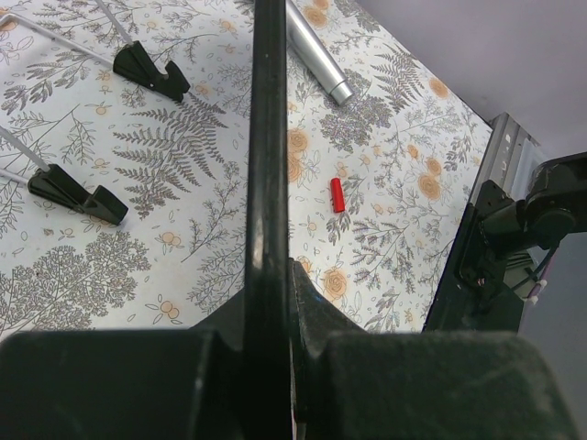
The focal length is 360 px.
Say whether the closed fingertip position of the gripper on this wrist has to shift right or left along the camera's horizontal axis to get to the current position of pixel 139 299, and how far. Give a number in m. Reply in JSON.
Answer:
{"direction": "left", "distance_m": 0.117}

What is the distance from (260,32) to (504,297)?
512 millimetres

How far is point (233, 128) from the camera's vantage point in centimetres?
39.2

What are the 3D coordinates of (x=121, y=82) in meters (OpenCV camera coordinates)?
(-0.165, -0.141, 0.356)

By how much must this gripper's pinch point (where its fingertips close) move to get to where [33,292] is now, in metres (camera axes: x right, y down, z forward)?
(-0.185, 0.033, 0.112)

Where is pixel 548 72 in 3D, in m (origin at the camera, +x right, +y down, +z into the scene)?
(0.429, -0.246, 0.580)

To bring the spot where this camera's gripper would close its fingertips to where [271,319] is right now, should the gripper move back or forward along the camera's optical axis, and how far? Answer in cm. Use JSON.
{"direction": "back", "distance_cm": 8.8}

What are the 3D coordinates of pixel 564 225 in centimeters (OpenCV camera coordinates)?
(30.4, 0.2, 38.8)

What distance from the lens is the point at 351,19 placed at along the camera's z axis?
57.0 centimetres

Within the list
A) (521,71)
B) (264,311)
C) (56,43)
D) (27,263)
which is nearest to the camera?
(264,311)

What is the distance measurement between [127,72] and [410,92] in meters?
0.413

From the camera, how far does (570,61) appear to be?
555 mm

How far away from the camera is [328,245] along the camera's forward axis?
0.387 meters

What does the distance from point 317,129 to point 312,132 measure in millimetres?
11

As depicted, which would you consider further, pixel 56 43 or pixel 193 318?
pixel 56 43

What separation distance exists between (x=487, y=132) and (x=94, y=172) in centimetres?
60.6

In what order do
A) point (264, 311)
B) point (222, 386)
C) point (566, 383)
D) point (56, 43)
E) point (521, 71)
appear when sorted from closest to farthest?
1. point (222, 386)
2. point (264, 311)
3. point (56, 43)
4. point (566, 383)
5. point (521, 71)

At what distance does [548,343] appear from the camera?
0.475 meters

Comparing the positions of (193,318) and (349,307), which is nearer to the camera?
(193,318)

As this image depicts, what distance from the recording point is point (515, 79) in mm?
610

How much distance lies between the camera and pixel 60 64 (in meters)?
0.337

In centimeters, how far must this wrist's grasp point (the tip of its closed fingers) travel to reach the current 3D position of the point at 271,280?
8.6

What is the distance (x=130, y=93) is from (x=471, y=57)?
1.854 feet

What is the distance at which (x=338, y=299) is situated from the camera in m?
0.367

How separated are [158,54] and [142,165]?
14.1 cm

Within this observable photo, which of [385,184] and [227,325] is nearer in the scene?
[227,325]

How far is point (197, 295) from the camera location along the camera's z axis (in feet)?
1.016
